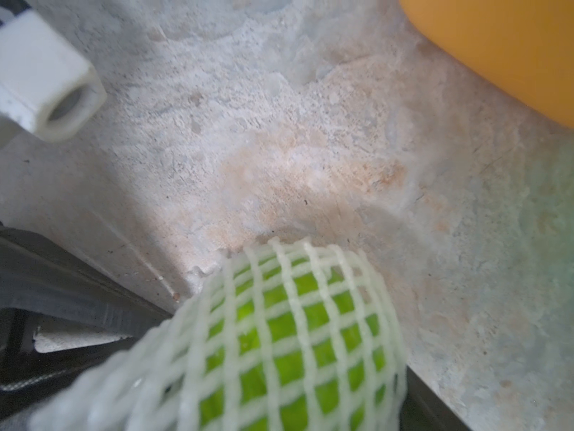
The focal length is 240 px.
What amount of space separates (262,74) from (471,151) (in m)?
0.112

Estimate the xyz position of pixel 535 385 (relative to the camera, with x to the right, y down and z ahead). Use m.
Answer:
(0.131, 0.083, 0.124)

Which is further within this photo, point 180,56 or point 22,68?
point 180,56

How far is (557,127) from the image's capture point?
0.124m

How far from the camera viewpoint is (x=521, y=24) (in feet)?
0.274

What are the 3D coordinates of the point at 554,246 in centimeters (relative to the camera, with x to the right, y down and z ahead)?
(13.7, 1.5, 12.4)

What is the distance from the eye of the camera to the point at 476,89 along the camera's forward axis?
0.407 ft

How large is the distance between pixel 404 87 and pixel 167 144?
0.124 m

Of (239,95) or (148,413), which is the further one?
(239,95)

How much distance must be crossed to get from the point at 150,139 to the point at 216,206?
4.7 centimetres

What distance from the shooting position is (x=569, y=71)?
0.089 metres

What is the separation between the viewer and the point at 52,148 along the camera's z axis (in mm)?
127

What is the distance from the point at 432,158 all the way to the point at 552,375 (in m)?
0.124

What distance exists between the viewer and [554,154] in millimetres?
124

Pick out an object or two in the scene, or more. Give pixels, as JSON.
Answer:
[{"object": "netted custard apple", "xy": [286, 328]}]

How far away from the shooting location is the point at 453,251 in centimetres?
12.5

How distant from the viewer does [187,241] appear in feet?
0.413
